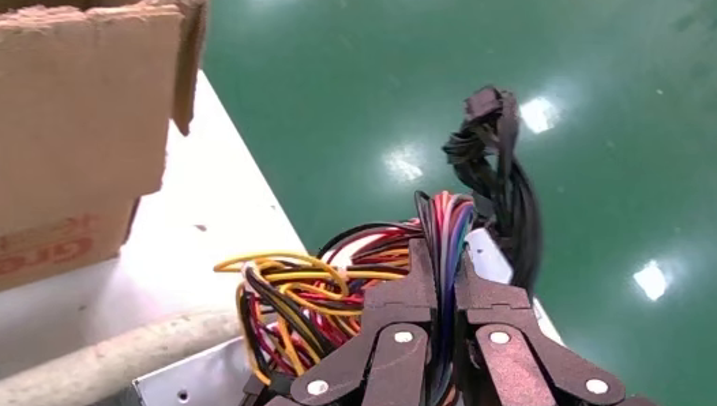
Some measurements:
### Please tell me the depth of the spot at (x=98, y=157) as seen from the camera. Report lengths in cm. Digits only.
32.2

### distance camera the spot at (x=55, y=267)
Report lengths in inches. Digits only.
18.0

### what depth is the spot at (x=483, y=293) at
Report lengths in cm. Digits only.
13.1

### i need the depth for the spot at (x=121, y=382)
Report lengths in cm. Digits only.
29.7

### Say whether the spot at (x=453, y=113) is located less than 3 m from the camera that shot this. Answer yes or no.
yes

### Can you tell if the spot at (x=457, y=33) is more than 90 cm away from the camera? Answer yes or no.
yes

